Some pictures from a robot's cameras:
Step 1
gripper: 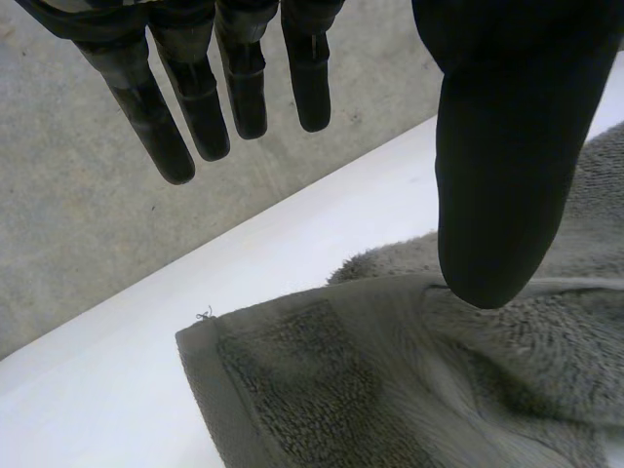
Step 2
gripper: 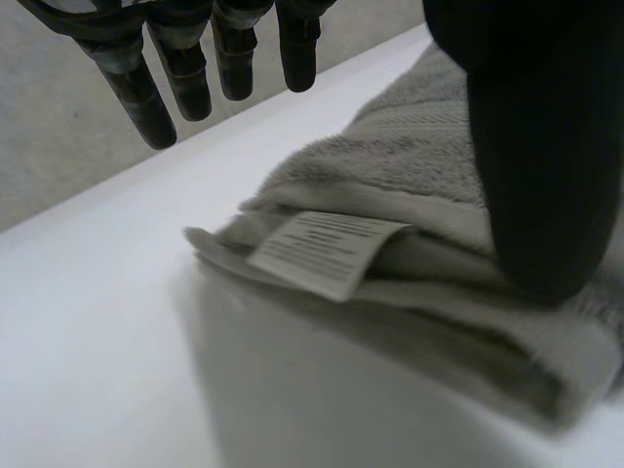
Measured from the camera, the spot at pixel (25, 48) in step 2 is 50.4 cm away.
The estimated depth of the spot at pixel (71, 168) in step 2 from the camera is 57.0 cm.
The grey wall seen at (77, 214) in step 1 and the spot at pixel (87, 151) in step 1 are 10.2 cm apart.
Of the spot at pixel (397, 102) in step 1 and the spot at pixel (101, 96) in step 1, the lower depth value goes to the spot at pixel (101, 96) in step 1.
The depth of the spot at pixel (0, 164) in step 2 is 53.1 cm.
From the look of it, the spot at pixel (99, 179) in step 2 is 58.8 cm from the camera.
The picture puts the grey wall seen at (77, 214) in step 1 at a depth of 60.8 cm.
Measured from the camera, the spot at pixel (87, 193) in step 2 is 57.1 cm away.
